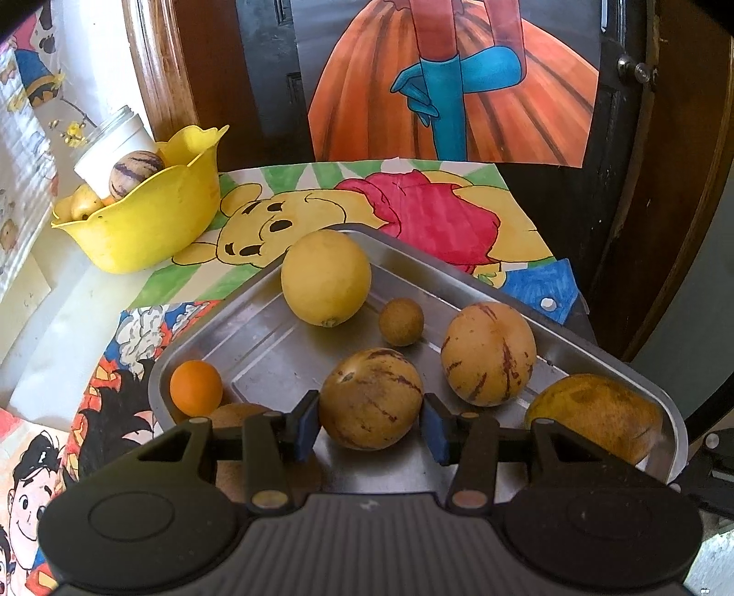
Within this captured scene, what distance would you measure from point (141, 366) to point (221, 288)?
0.092 meters

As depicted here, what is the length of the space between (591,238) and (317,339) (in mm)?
855

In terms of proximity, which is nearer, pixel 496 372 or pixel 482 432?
pixel 482 432

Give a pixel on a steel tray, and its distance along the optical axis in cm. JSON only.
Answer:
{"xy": [257, 339], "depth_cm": 22.2}

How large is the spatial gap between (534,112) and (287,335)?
0.655 metres

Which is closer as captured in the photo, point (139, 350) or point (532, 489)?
point (532, 489)

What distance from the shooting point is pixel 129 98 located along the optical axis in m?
0.309

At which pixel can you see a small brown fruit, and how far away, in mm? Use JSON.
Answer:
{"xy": [402, 321], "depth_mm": 192}

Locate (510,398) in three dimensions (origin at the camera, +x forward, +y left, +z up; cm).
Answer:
(15.6, -7.0, -4.0)

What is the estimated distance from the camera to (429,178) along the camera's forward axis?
37.1 cm

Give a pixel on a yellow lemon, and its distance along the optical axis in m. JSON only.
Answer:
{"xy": [326, 278], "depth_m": 0.191}

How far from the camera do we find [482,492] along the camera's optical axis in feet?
0.201

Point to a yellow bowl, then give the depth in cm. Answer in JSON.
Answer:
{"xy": [147, 220], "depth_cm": 24.4}

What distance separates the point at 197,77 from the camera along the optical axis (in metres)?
0.332

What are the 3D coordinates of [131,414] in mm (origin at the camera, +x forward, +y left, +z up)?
(187, 165, -67)

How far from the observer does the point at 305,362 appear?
0.206 meters

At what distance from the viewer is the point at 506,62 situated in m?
0.464

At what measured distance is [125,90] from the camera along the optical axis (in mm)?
299

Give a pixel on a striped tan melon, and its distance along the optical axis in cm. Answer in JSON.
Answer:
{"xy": [370, 398], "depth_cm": 13.1}

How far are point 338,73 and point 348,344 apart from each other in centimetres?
54.0

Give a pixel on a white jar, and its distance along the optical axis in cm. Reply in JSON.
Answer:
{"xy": [115, 147], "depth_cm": 21.0}

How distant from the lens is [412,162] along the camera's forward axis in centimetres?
39.7
